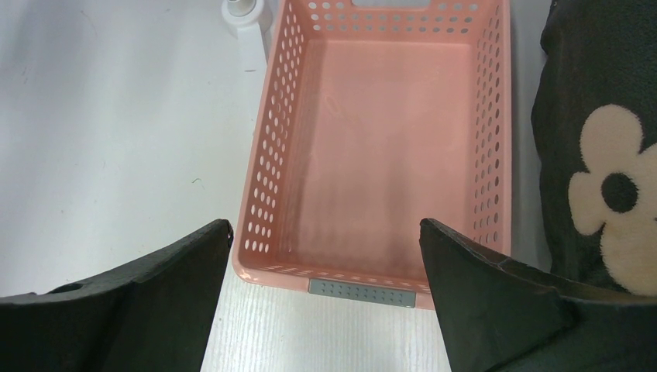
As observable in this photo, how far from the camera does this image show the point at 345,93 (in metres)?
0.380

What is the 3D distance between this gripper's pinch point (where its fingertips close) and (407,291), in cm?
13.3

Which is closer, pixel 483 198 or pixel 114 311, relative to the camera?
pixel 114 311

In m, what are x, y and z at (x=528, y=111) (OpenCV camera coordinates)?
(0.211, -0.080, 0.349)

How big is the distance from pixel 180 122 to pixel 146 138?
4.6 cm

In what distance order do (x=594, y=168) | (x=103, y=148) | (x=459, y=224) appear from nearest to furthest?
(x=594, y=168)
(x=459, y=224)
(x=103, y=148)

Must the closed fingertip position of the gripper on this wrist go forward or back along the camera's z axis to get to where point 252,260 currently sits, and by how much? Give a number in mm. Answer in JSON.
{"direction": "forward", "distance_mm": 139}

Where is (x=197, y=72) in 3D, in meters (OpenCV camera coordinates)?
(-0.160, -0.143, 0.415)

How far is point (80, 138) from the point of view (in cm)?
41.3

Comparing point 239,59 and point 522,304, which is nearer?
point 522,304

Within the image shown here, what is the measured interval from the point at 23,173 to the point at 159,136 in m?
0.180

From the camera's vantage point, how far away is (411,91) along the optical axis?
1.213ft

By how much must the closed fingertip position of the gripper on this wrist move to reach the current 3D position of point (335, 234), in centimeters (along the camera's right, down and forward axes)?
(1.1, 3.1, 19.3)

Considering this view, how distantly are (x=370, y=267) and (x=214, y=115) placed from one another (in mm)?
249

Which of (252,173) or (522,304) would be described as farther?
(252,173)

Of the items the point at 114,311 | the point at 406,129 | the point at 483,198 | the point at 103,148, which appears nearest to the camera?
the point at 114,311

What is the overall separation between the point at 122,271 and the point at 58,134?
1.454 feet

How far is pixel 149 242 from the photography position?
368 millimetres

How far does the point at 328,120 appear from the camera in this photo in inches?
14.73

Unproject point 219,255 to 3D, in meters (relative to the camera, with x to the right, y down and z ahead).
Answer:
(-0.043, 0.027, 0.135)

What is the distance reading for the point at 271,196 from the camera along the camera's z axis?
0.327 meters

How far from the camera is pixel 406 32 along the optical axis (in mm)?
365

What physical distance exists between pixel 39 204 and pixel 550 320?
51.0cm

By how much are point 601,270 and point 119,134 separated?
1.565 feet

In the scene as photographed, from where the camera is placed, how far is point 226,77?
0.407 meters

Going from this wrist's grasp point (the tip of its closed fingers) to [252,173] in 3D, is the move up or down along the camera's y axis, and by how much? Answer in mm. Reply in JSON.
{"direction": "up", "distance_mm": 28}

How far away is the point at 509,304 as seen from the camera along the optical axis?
7.7 cm
